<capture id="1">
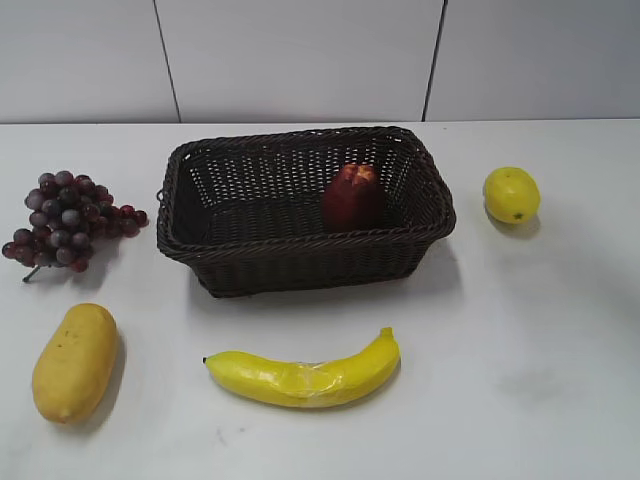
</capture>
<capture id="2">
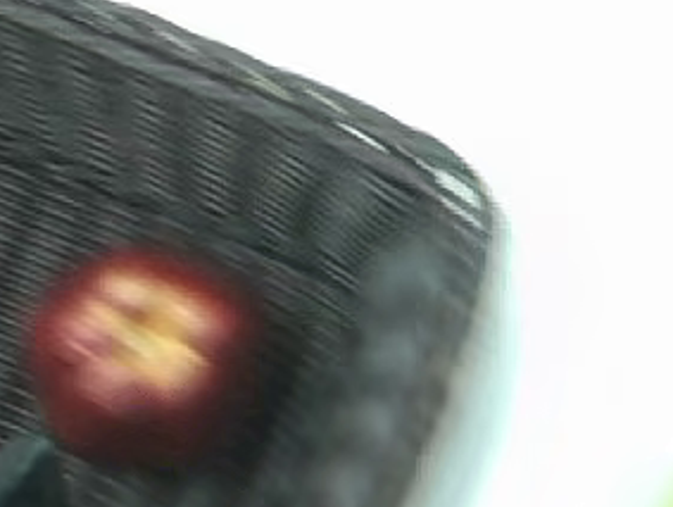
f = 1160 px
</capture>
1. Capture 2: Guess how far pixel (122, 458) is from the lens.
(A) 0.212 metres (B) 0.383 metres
B
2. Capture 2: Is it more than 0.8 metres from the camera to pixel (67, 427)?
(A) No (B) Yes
A
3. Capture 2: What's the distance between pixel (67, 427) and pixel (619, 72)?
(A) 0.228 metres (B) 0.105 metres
A
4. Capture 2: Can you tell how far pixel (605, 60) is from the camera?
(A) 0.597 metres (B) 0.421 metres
B
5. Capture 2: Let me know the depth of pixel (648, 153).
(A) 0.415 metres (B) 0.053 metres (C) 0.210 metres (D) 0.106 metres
A
